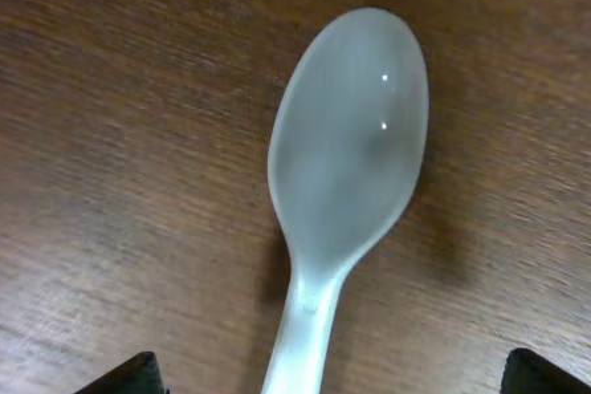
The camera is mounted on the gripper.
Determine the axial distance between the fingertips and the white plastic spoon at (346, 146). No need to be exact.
Along the gripper's pointing direction, the white plastic spoon at (346, 146) lies ahead of the fingertips by 0.02 metres.
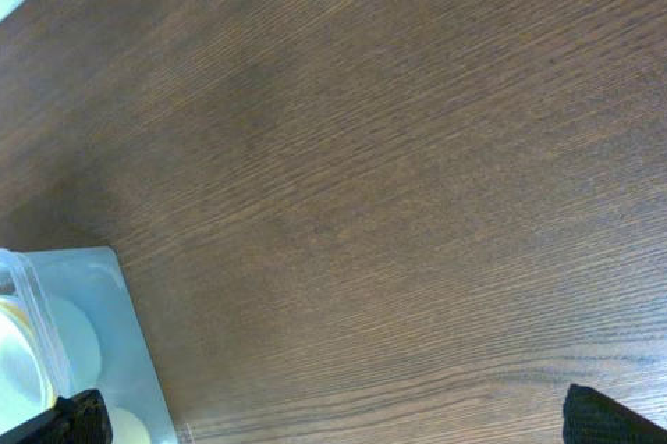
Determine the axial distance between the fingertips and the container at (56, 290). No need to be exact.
Along the gripper's pointing direction, the container at (56, 290) lies ahead of the fingertips by 0.21 metres.
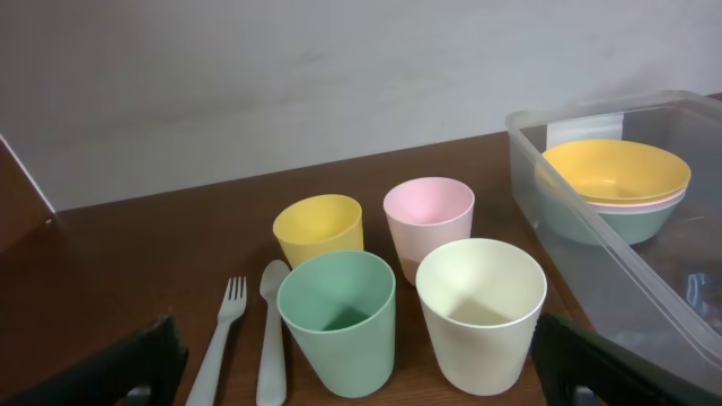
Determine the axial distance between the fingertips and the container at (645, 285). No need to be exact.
Along the gripper's pointing direction, the container at (645, 285) lies ahead of the fingertips by 0.08 metres.
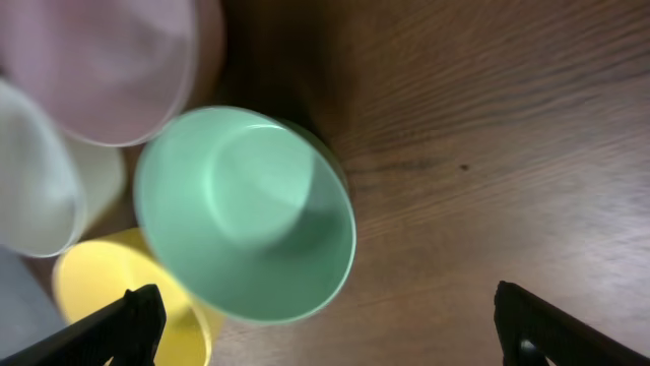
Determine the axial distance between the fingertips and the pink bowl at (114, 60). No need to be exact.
Along the gripper's pointing direction, the pink bowl at (114, 60) lies ahead of the fingertips by 0.15 metres.
